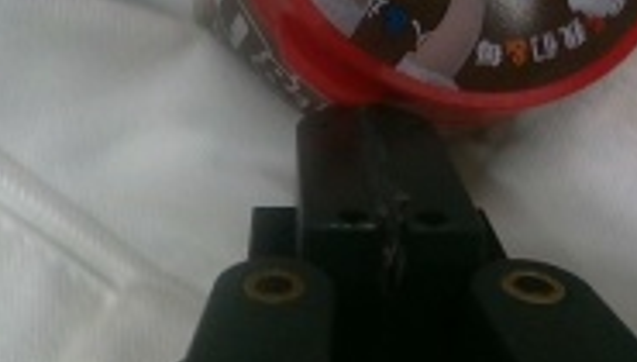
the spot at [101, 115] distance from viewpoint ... 0.13 m
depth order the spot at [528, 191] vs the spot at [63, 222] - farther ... the spot at [528, 191]
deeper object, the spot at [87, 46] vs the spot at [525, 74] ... the spot at [87, 46]
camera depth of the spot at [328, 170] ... 0.09 m
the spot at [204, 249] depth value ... 0.12 m
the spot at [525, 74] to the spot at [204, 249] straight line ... 0.05 m
